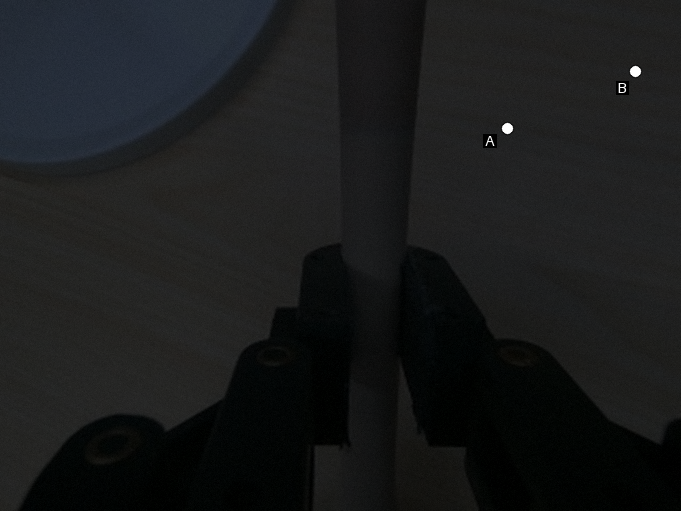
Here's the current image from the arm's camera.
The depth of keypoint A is 17 cm.
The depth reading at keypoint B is 17 cm.
